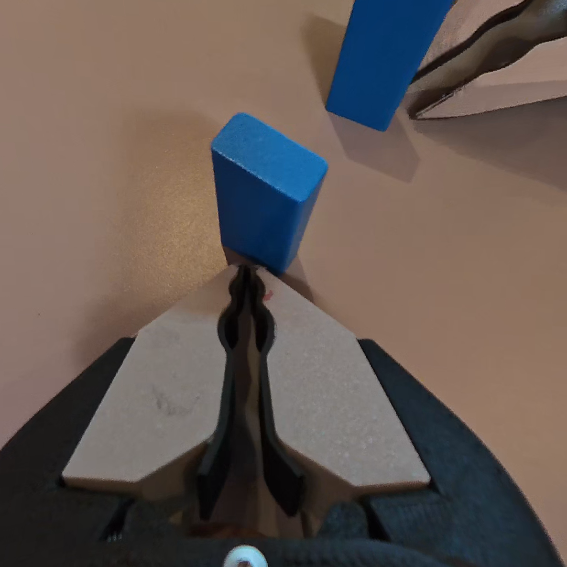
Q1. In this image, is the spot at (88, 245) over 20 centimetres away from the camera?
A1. no

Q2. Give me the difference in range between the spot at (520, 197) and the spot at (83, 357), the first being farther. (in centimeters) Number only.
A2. 4

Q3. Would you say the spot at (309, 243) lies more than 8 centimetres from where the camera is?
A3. yes

